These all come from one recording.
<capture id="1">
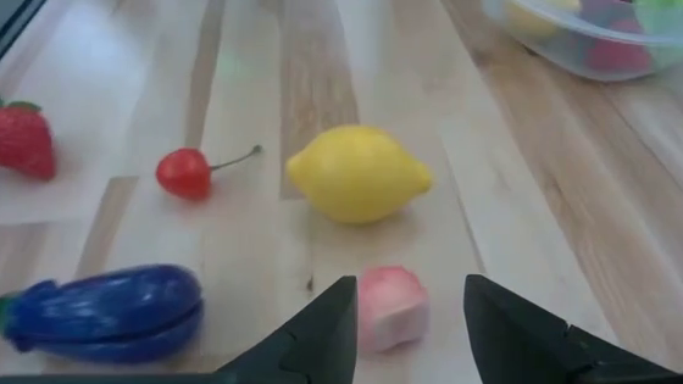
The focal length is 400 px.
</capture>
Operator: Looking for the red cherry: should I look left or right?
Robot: left
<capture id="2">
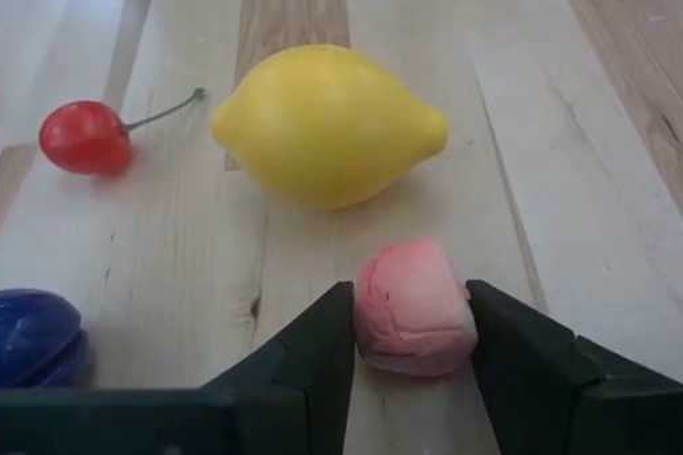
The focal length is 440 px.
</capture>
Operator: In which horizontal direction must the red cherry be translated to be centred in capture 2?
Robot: right
